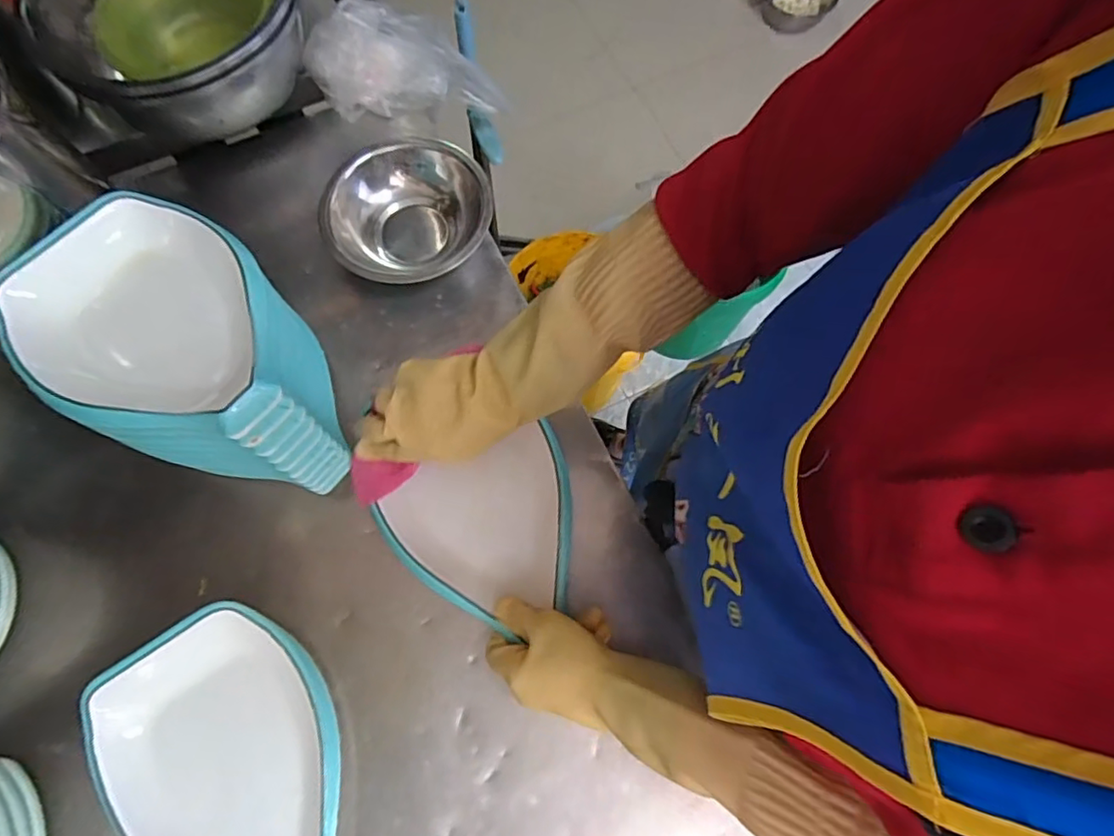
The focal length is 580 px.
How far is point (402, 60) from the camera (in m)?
0.671
